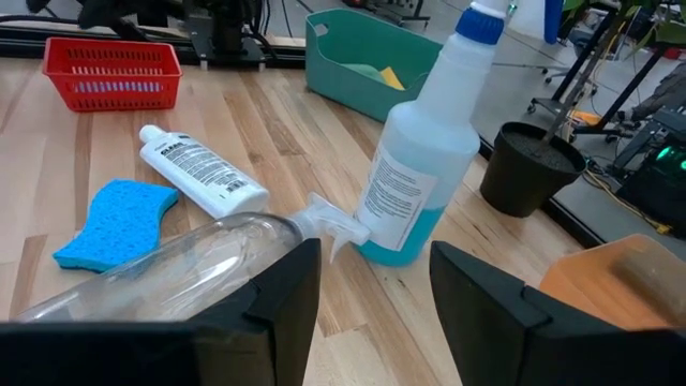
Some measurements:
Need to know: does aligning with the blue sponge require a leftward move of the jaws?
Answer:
yes
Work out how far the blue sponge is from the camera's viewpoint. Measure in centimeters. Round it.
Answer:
34
